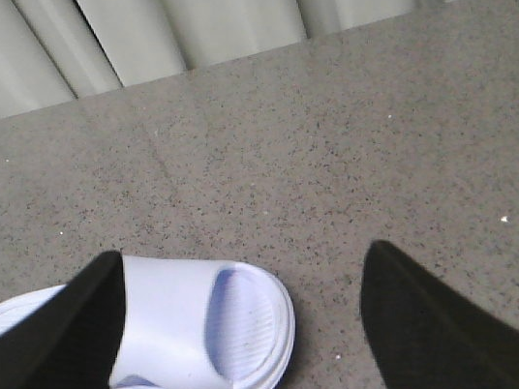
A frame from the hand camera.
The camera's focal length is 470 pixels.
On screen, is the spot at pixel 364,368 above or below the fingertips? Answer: The spot at pixel 364,368 appears below the fingertips in the shot.
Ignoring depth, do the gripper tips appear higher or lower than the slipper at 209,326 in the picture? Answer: In the picture, the gripper tips appear higher than the slipper at 209,326.
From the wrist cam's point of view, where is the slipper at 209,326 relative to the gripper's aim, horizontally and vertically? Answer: I'd say 2 cm to the left and 13 cm down.
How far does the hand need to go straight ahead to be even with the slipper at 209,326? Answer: That'd be 13 cm.
